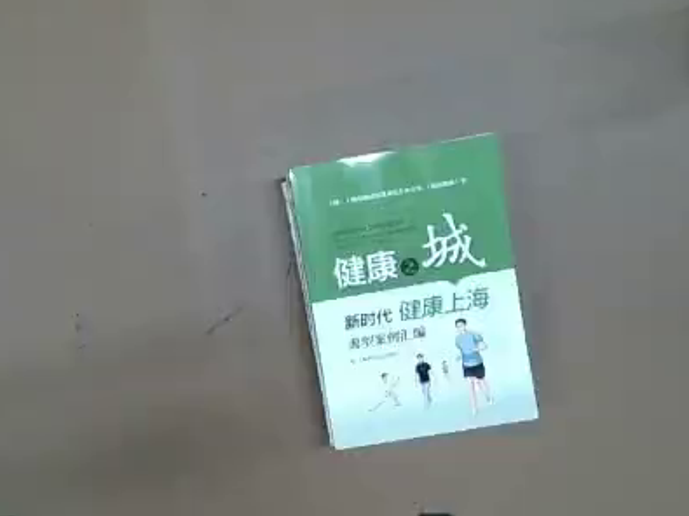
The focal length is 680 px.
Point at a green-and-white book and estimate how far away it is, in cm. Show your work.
Pixel: (416, 288)
Edge pixels: (388, 150), (433, 434)
Apparent span = sqrt((433 - 388)^2 + (434 - 150)^2) = 288 px
Real span: about 24.0 cm
Distance = focal length * real span / apparent span = 680 * 24.0 / 288 = 56.7 cm
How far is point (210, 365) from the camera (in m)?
0.606
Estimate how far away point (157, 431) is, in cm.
60.9
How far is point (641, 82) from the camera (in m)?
0.595
